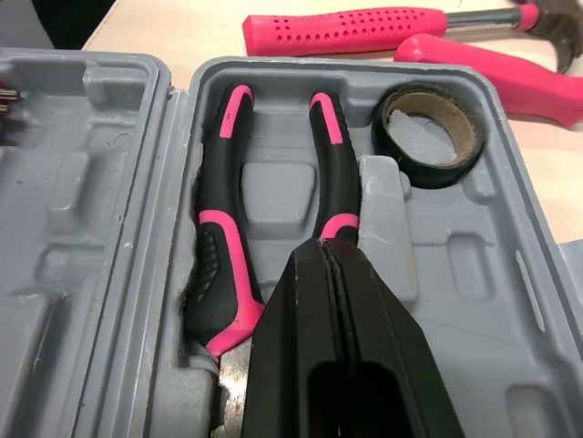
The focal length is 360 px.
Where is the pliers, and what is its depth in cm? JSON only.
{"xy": [223, 301], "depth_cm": 9.3}
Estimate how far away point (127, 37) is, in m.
0.165
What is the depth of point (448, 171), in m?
0.122
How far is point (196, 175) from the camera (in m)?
0.114
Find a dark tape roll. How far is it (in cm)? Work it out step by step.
Pixel: (420, 99)
Opposite edges: (385, 98), (467, 170)
Apparent size = √((467 − 385)² + (170 − 98)²) = 109 px
Actual size ≈ 4.0 cm
Depth = focal length × actual size / apparent size = 360 × 4.0 / 109 = 13.2 cm
